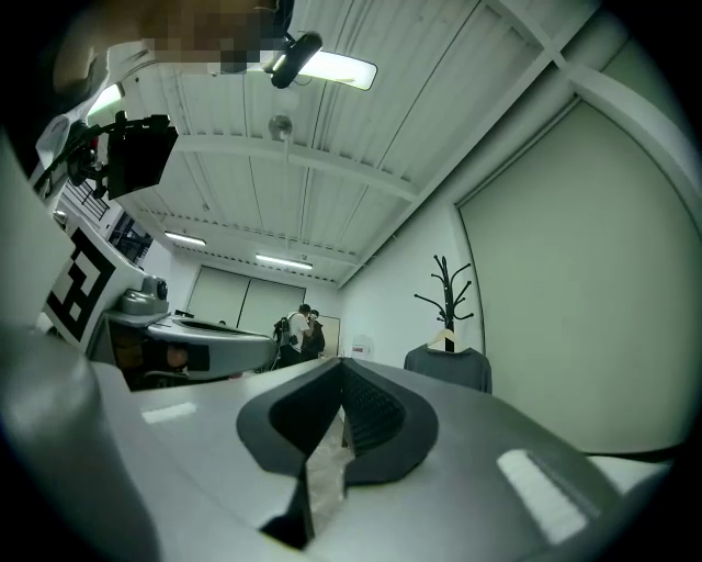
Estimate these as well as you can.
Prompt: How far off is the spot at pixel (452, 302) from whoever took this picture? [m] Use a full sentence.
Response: Measured from the camera, the spot at pixel (452, 302) is 0.89m away.

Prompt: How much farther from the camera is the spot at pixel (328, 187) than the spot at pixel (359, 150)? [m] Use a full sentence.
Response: Compared with the spot at pixel (359, 150), the spot at pixel (328, 187) is farther from the lens by 0.49m.

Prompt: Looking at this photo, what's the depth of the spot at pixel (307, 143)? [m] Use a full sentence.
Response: From the lens, the spot at pixel (307, 143) is about 1.38m away.

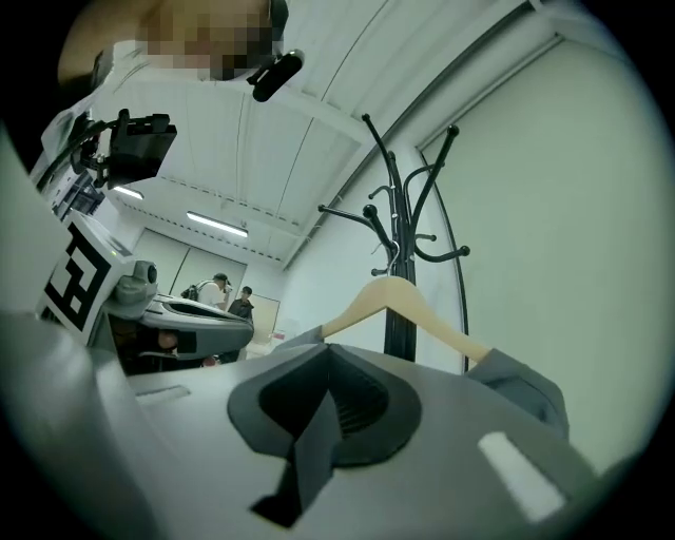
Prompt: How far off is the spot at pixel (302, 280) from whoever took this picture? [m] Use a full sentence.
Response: Measured from the camera, the spot at pixel (302, 280) is 2.59m away.

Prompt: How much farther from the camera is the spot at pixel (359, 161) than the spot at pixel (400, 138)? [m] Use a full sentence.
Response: Compared with the spot at pixel (400, 138), the spot at pixel (359, 161) is farther from the lens by 0.33m.

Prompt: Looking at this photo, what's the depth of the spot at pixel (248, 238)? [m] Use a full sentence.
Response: From the lens, the spot at pixel (248, 238) is about 3.53m away.

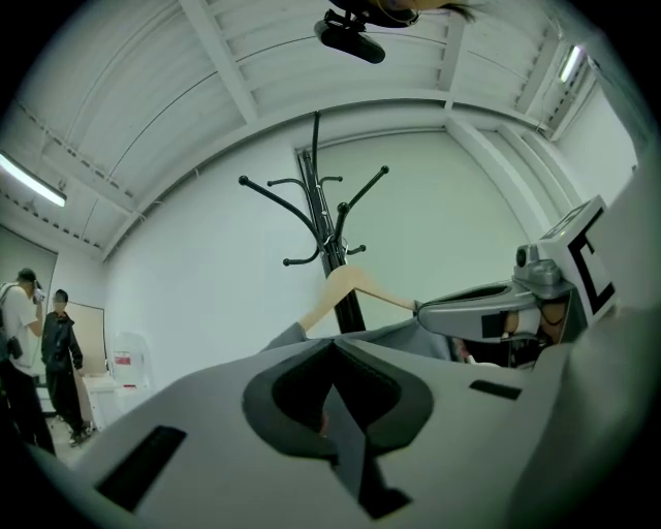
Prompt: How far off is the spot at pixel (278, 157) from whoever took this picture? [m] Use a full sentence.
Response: Measured from the camera, the spot at pixel (278, 157) is 1.02m away.

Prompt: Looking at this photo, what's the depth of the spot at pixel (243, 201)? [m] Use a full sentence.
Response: From the lens, the spot at pixel (243, 201) is about 0.95m away.

